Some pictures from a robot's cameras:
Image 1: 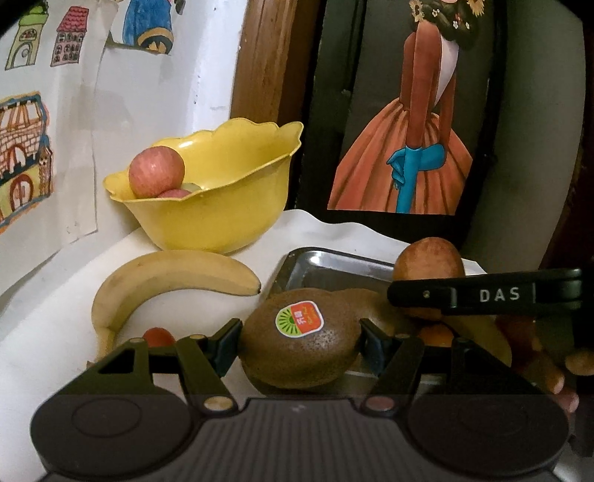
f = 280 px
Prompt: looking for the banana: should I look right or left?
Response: Left

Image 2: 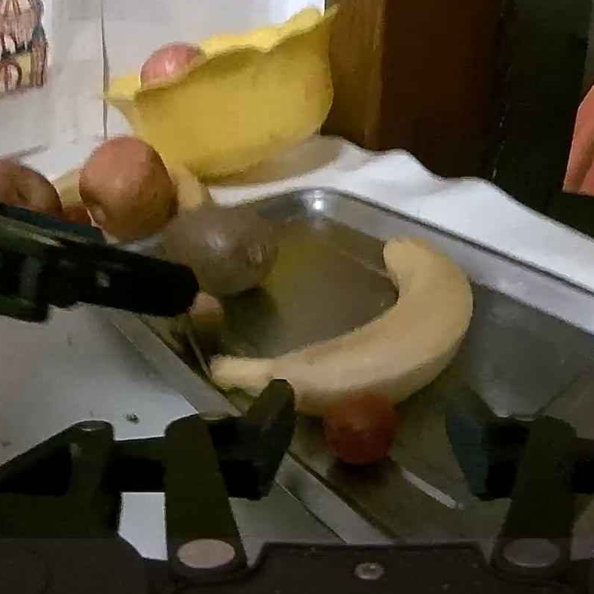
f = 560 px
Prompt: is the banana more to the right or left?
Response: Right

